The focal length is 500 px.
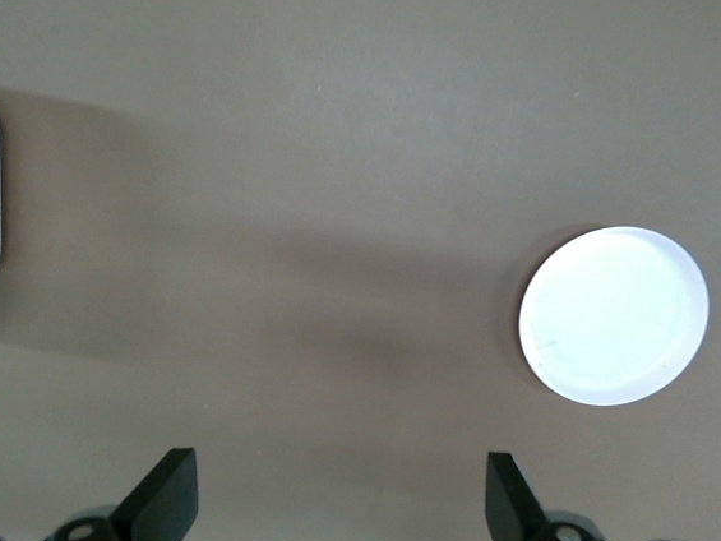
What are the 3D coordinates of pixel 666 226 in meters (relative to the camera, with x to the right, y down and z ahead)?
(0.301, -0.043, 0.473)

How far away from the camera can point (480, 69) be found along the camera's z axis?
453mm

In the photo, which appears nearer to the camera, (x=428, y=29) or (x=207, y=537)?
(x=428, y=29)

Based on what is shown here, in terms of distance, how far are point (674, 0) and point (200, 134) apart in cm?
44.8

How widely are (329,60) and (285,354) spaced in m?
0.293

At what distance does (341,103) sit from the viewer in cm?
46.7

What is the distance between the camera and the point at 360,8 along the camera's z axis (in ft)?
1.473

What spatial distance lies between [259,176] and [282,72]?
0.324 feet

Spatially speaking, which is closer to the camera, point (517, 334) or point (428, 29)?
point (428, 29)

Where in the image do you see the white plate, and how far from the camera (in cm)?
(614,315), 49.2 cm

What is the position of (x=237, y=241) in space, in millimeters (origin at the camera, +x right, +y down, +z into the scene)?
(-122, -28, 499)

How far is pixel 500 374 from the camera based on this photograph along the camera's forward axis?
51.3cm

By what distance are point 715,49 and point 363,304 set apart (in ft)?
1.320

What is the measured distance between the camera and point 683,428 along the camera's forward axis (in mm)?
514

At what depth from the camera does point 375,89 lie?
0.462 m

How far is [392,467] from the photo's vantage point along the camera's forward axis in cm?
54.2

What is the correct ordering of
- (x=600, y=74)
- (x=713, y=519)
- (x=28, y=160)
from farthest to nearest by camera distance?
(x=713, y=519)
(x=28, y=160)
(x=600, y=74)

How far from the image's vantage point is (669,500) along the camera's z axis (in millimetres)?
532
